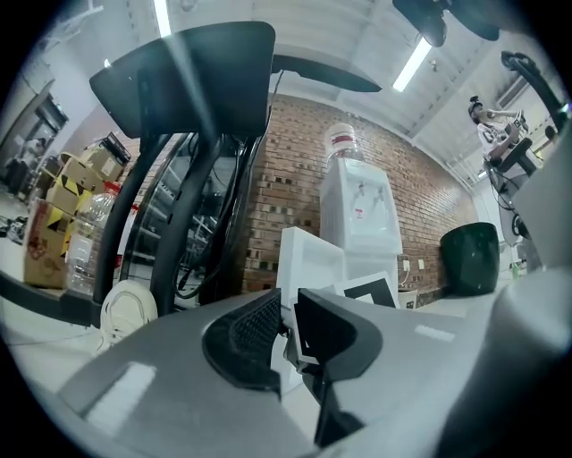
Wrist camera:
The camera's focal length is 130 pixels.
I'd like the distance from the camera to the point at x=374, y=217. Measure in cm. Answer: 52.5 cm.
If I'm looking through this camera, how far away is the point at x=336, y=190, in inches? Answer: 22.1 in.
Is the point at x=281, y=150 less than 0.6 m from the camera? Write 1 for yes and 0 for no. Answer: 0
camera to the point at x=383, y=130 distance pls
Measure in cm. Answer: 153.7 cm.
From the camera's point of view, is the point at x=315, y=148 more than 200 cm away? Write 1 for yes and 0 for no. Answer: 0
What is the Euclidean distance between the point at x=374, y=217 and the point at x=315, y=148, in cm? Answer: 87.8 cm.
